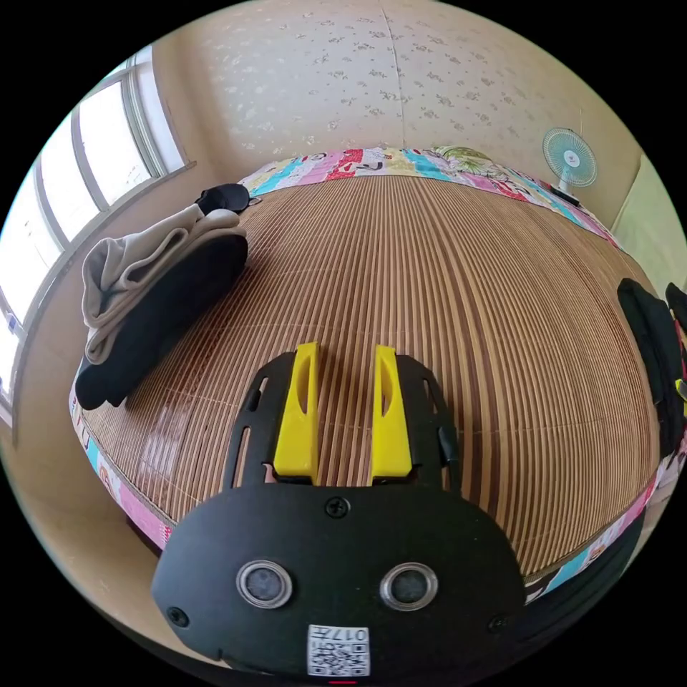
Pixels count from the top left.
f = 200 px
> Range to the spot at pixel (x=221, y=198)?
I'd say 51.6 centimetres.
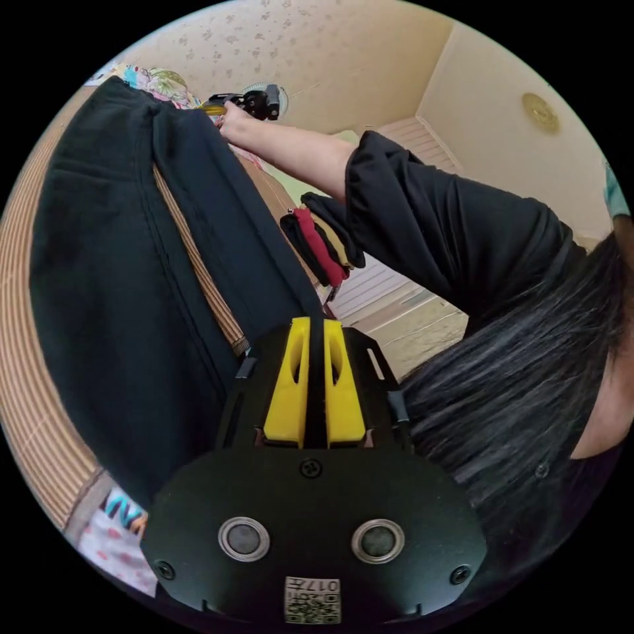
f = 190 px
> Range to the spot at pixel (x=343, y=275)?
I'd say 80.7 centimetres.
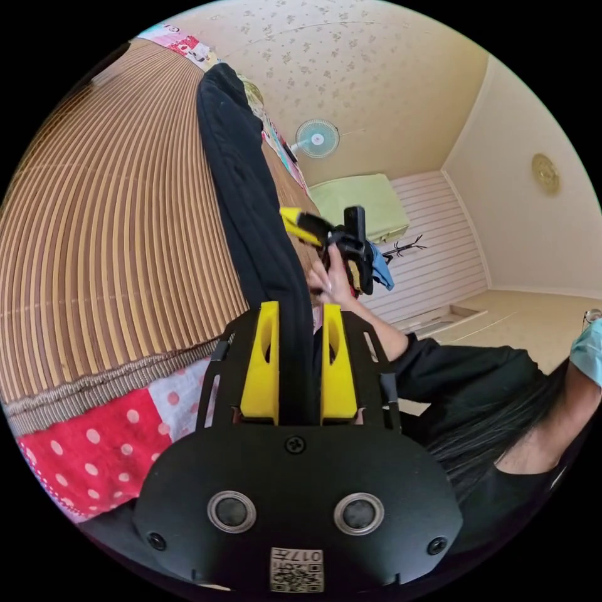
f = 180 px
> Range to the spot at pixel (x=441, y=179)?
I'd say 221.0 centimetres.
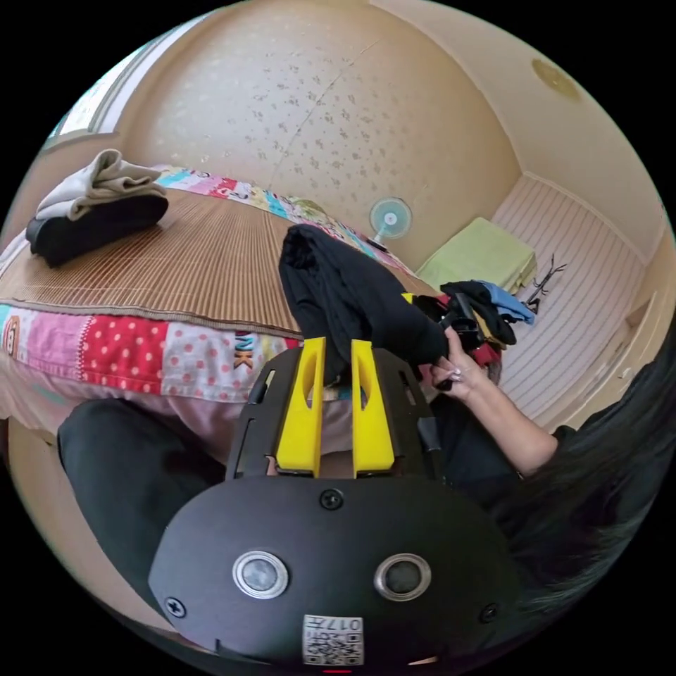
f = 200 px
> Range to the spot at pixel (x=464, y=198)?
I'd say 190.0 centimetres.
